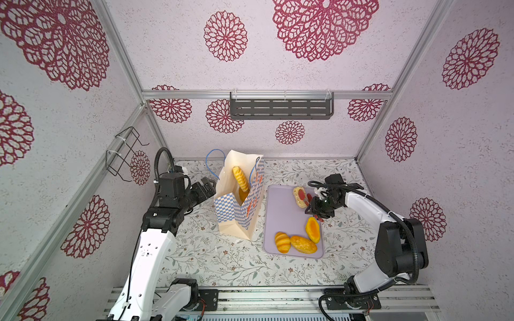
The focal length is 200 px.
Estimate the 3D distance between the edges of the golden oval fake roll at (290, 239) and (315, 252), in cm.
11.6
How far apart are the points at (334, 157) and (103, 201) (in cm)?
121.7
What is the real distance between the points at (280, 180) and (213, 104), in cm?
53.7
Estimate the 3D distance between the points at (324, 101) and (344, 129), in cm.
26.5
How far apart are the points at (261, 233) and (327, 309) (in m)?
0.38
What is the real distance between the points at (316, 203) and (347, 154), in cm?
63.1
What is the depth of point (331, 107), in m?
0.93
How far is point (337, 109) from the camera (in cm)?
103.5
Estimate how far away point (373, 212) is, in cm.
53.8
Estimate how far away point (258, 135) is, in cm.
116.3
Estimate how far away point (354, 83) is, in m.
0.93
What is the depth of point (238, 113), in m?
1.05
